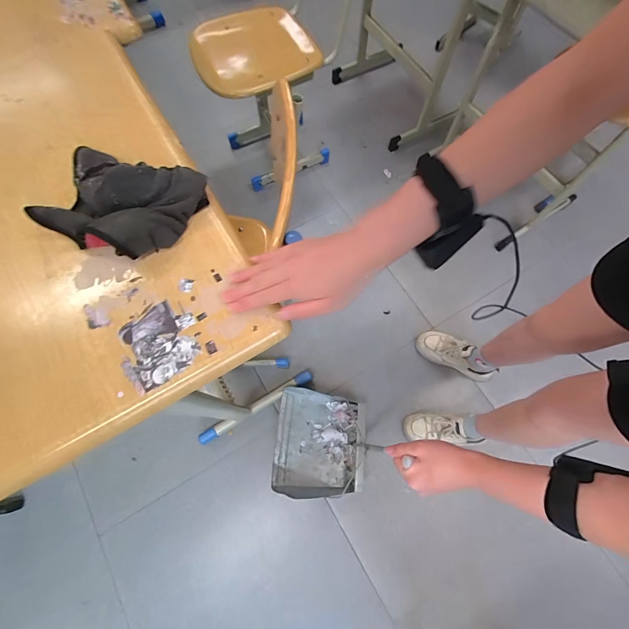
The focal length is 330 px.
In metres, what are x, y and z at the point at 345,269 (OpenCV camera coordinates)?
(0.029, -0.043, 0.310)

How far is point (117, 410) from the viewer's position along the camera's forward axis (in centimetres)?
32.3

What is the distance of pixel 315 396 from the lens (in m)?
1.013

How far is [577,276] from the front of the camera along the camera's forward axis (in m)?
1.090

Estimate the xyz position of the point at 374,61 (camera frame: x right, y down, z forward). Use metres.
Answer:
(0.285, -1.202, 1.555)

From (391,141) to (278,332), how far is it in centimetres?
130.1

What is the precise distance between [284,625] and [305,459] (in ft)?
1.338

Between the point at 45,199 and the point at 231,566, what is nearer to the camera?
the point at 45,199

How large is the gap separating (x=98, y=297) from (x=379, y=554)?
972mm

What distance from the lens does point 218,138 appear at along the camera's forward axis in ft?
4.583

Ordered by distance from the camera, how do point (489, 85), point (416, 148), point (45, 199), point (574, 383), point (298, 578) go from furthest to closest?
point (489, 85)
point (416, 148)
point (298, 578)
point (574, 383)
point (45, 199)

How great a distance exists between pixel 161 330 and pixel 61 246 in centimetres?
16.3

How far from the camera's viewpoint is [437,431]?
37.96 inches

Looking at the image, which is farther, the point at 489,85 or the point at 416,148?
the point at 489,85

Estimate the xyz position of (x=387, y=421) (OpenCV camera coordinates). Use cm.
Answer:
(22.7, 33.4, 102.4)

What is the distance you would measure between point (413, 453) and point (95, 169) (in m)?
0.507

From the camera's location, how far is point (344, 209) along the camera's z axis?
130.7 cm

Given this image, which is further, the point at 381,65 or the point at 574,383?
the point at 381,65

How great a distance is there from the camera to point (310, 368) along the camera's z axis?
42.32 inches

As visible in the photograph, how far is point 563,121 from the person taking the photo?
0.808 ft

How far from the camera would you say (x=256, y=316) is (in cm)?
35.4

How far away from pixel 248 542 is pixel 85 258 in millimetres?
903

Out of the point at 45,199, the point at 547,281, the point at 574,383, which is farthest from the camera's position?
the point at 547,281
